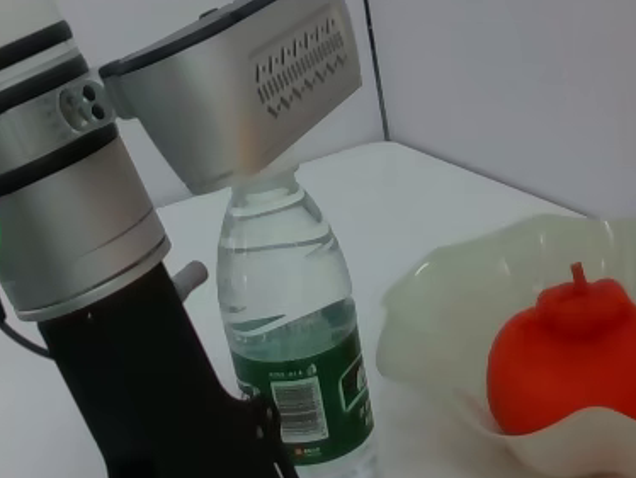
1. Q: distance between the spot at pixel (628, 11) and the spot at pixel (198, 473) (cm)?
About 44.0cm.
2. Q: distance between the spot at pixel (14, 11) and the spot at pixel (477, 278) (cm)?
About 35.1cm.
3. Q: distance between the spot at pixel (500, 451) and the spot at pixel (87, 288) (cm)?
About 26.9cm.
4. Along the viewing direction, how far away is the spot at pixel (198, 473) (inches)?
12.9in or so.
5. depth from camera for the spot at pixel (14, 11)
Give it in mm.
I'd estimate 290mm.
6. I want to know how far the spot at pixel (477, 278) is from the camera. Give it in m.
The depth is 0.582m.
